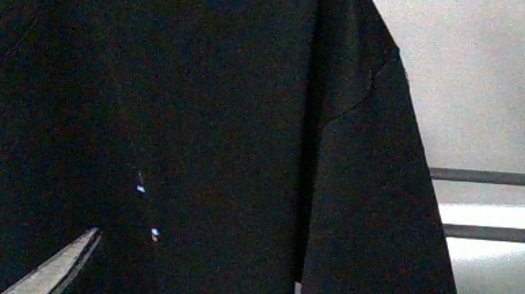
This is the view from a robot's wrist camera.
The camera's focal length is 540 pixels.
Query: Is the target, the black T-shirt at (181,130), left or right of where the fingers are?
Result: left
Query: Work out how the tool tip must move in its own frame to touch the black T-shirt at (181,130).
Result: left: 61 mm, down: 73 mm, forward: 187 mm
